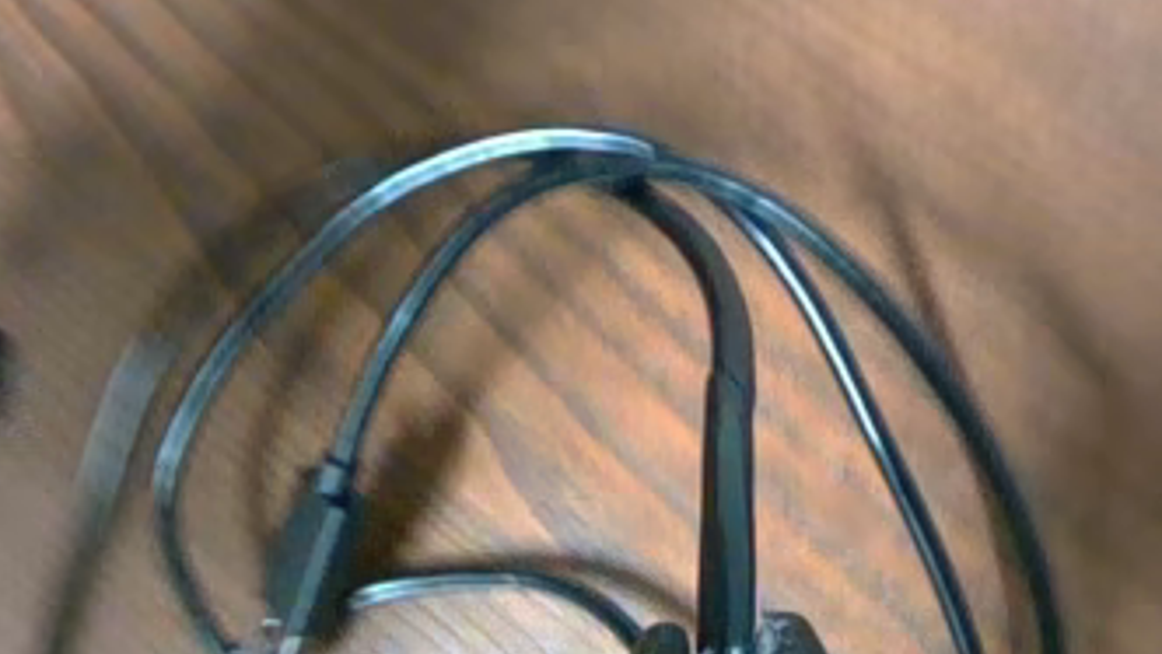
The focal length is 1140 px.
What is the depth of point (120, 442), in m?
0.231
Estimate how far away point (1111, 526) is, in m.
0.208
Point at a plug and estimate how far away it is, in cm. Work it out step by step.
Location: (306, 571)
Edges: (303, 643), (318, 466)
Size in the image = sqrt((318 - 303)^2 + (643 - 466)^2) = 178 px
Actual size: about 3.3 cm
Depth = focal length * actual size / size in the image = 1140 * 3.3 / 178 = 21.1 cm
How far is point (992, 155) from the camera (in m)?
0.231
